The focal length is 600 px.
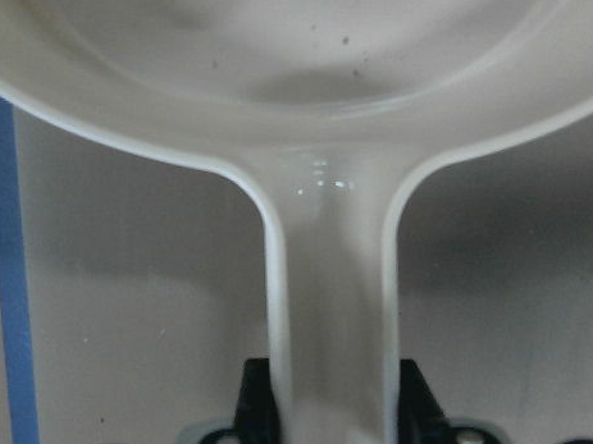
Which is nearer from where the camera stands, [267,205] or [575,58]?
[267,205]

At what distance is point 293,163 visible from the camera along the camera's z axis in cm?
15.3

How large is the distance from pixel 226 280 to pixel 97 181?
0.055 metres

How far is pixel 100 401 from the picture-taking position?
219 millimetres

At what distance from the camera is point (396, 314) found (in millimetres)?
149

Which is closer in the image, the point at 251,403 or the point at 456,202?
the point at 251,403

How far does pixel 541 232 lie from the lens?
0.697 feet

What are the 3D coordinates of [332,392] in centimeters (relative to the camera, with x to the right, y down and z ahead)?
(0.9, 4.3, 15.1)

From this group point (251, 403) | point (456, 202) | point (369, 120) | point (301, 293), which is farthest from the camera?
point (456, 202)

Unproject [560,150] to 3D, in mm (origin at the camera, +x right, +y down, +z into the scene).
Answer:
(90, -24, 206)

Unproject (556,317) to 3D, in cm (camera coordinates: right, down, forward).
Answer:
(9.6, 3.5, 22.1)

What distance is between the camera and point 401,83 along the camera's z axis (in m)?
0.195

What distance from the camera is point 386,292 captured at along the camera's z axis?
14.9 centimetres

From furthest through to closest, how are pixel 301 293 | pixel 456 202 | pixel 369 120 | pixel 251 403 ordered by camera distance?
pixel 456 202 > pixel 369 120 > pixel 301 293 > pixel 251 403

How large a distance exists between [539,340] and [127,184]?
15.9cm

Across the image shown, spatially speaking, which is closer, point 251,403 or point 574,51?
point 251,403

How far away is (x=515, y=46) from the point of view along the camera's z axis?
0.192 meters

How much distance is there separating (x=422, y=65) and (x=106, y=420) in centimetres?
16.9

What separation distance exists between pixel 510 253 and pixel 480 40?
0.244 ft

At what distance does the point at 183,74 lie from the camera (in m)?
0.190

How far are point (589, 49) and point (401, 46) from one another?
5.4 cm

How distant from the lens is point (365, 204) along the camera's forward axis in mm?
152

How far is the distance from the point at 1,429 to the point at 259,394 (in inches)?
5.33
